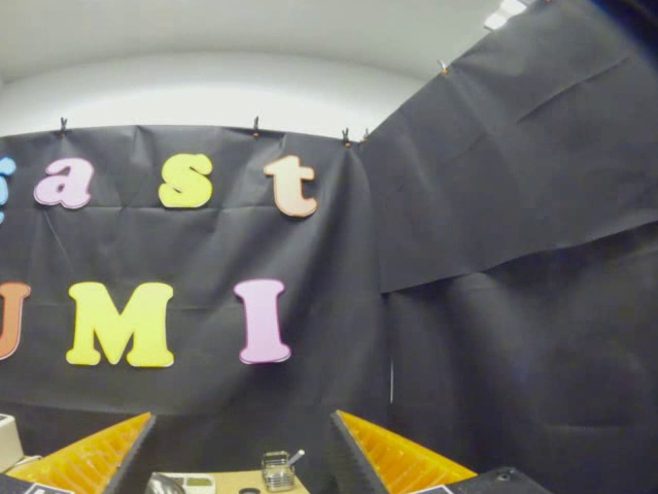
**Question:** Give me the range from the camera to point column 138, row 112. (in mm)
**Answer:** roughly 1241 mm

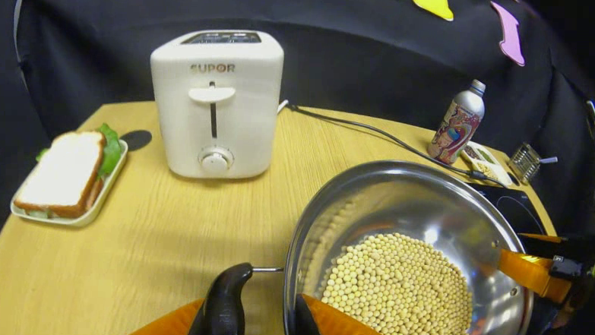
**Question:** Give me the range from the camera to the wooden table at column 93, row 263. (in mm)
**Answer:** roughly 139 mm

